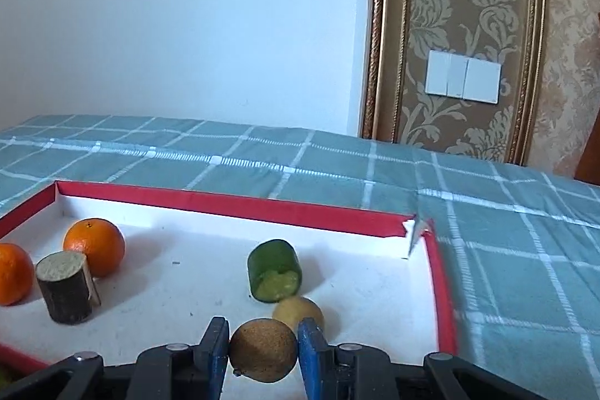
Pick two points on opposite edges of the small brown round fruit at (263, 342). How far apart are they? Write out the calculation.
Real span ≈ 2.0 cm
Opposite edges: (263, 318), (263, 381)
Span in the image = 381 − 318 = 63 px
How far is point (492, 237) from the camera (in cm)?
35.0
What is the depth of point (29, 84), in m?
0.84
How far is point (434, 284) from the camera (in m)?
0.24
